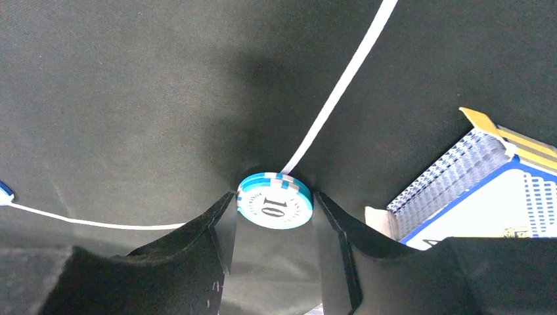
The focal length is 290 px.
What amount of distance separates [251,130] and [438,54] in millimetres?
76

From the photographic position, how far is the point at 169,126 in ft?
0.430

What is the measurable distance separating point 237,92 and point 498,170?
98 millimetres

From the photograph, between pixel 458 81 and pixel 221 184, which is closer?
pixel 458 81

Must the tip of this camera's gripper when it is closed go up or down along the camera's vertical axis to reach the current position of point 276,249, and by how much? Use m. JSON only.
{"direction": "down", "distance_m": 0.044}

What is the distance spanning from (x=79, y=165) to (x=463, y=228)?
0.655 feet

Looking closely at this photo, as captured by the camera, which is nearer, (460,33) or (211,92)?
(460,33)

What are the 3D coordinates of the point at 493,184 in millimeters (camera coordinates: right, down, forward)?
(77, 9, 101)

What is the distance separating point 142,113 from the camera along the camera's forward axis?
4.99 inches

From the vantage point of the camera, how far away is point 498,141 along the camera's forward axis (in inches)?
3.98

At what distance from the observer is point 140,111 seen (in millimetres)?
127

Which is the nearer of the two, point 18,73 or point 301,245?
point 18,73

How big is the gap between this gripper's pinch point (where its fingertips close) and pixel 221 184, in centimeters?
3.1

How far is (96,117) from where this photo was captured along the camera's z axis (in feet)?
0.433

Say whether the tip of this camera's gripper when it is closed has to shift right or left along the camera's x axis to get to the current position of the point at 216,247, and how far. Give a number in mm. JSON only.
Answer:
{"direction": "left", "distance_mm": 21}

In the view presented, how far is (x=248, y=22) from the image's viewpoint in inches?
3.67

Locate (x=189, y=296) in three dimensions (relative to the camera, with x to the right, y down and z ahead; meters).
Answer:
(-0.023, 0.035, 0.074)

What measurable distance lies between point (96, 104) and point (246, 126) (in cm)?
6.8

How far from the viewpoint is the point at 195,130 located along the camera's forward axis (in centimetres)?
13.0

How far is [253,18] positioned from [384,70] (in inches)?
1.89

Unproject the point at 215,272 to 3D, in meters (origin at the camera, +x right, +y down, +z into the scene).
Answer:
(-0.023, 0.040, 0.102)

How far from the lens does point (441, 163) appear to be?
122mm

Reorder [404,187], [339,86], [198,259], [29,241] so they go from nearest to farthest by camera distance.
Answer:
[198,259] < [339,86] < [404,187] < [29,241]

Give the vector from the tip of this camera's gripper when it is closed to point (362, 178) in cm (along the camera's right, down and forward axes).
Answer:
(4.2, -1.0, -1.0)

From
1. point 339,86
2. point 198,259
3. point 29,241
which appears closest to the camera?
point 198,259

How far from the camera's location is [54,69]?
116 millimetres

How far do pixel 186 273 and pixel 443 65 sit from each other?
0.102 m
